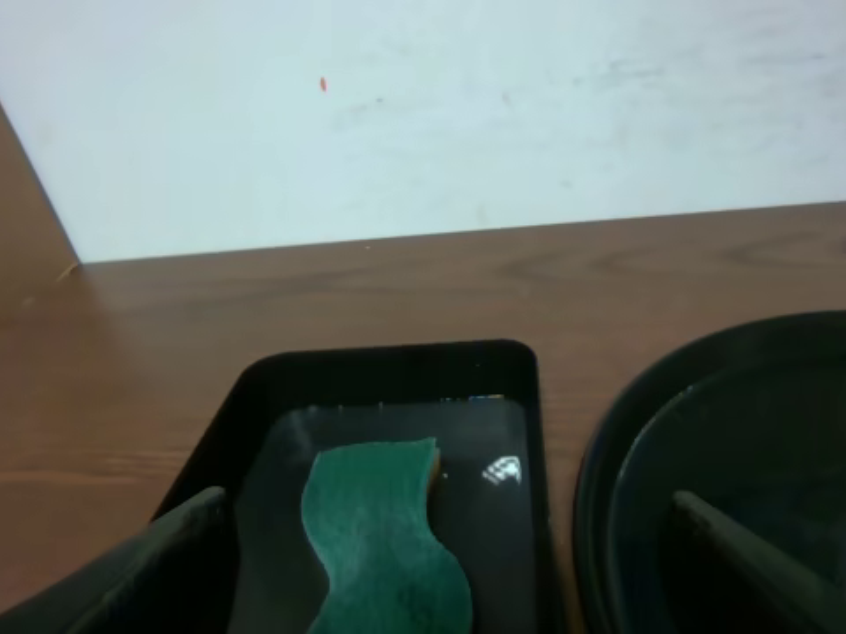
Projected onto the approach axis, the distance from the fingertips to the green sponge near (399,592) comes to 3.5 in.
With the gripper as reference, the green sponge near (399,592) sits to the left.
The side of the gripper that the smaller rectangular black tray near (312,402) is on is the left.
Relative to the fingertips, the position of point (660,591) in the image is lower.
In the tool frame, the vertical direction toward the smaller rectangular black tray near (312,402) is down.
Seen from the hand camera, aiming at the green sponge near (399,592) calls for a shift down.
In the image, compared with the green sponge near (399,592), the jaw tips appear higher.
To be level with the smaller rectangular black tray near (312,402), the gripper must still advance 10.0 in.
